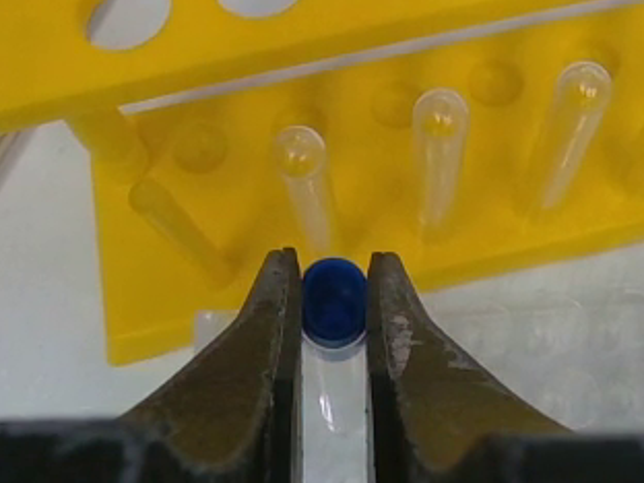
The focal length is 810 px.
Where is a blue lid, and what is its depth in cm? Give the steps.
Location: (331, 281)
Edges: (333, 259), (333, 347)
Span in pixels = 347 − 259 = 88 px
Real span ≈ 1.5 cm
Distance from the camera = focal length × real span ÷ span in pixels = 810 × 1.5 ÷ 88 = 13.8 cm
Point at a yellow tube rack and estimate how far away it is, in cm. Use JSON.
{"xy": [184, 236], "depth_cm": 19.9}
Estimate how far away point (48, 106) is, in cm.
17.6
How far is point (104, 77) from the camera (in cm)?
17.6
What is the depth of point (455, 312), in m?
0.240
